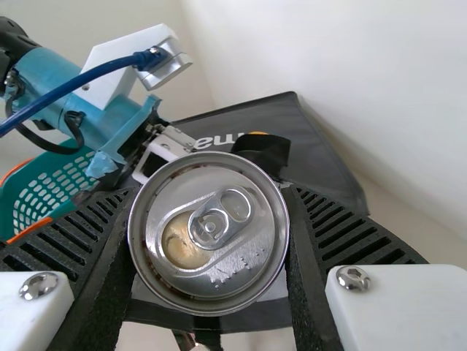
| the can range from camera | 3.8 in. |
| the can span across | 2.1 in. |
